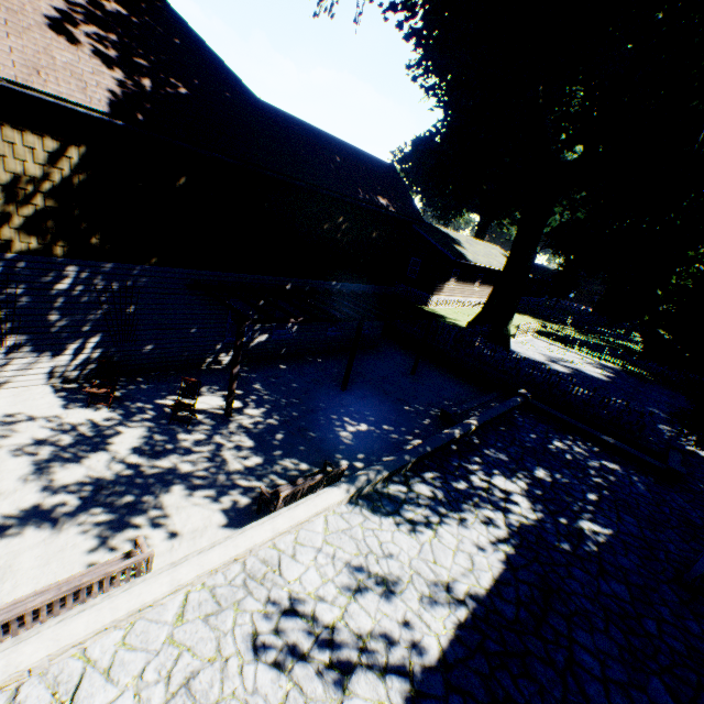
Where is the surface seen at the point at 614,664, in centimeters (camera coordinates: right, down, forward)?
(394, 471, 529)

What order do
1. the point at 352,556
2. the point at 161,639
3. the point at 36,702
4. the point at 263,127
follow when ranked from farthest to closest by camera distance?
the point at 263,127 → the point at 352,556 → the point at 161,639 → the point at 36,702

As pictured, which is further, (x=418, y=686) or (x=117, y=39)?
(x=117, y=39)

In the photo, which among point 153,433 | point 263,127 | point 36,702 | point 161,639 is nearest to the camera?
point 36,702

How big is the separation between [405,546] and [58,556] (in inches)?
227

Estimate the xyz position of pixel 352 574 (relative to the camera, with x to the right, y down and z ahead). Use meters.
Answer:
(0.01, 3.53, 5.59)

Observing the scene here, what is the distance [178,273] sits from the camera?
424 inches

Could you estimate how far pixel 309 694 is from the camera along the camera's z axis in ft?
13.4

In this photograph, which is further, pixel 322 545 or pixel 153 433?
pixel 153 433

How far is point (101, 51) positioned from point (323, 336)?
445 inches

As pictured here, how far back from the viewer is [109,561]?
5.35 m

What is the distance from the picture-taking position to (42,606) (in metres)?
4.33

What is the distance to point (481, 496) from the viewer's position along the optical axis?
8.21 metres

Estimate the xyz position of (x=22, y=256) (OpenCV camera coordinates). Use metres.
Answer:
(-7.70, -2.22, 8.23)

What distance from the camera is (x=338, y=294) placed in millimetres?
14672

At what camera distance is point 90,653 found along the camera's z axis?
154 inches

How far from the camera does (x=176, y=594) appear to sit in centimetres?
465

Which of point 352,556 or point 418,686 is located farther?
point 352,556

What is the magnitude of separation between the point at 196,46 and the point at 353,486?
14535 mm

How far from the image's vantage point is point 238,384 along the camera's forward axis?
12195mm

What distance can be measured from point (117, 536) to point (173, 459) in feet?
7.05

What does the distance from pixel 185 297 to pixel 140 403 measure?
3.50 meters

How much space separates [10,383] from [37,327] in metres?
1.64
